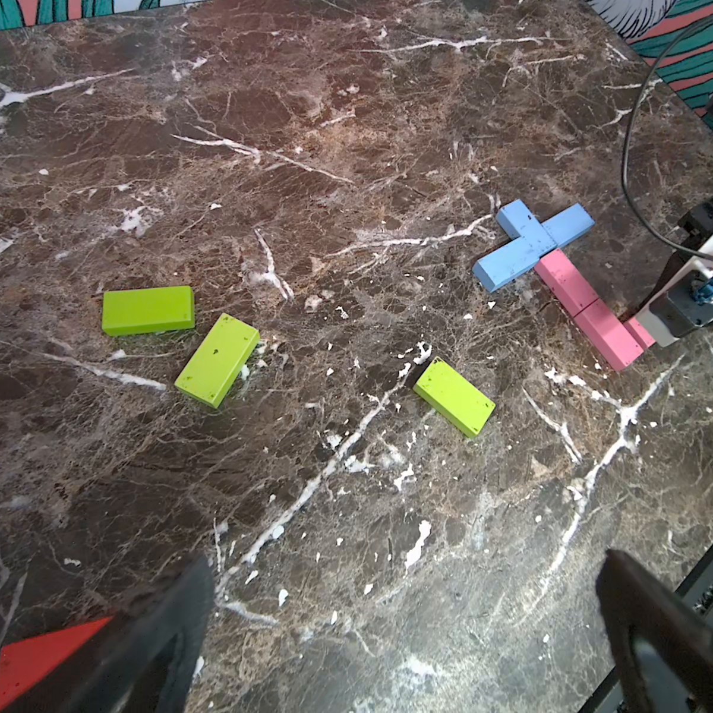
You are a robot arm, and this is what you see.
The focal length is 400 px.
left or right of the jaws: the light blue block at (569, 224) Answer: right
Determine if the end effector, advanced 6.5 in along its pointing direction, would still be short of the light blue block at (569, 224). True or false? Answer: True
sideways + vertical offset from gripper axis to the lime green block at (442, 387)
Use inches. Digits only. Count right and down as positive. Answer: 1.2, 3.2
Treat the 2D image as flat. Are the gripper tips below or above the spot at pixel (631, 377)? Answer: Below
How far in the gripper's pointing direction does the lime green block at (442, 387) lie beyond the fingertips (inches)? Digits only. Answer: 8.1
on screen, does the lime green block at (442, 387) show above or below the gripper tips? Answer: Above
